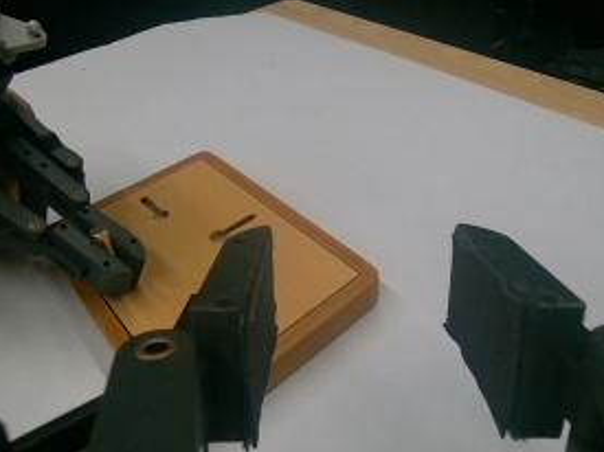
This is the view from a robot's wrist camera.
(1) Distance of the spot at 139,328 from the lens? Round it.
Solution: 24 centimetres
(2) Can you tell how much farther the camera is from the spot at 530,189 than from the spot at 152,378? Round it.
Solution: 25 centimetres
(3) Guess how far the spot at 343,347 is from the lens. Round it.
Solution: 24 centimetres
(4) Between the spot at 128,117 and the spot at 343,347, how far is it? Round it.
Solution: 31 centimetres
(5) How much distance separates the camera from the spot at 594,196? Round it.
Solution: 30 centimetres
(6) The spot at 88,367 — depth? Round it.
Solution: 24 centimetres
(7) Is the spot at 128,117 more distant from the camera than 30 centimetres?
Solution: yep
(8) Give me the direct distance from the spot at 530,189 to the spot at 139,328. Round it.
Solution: 25 centimetres
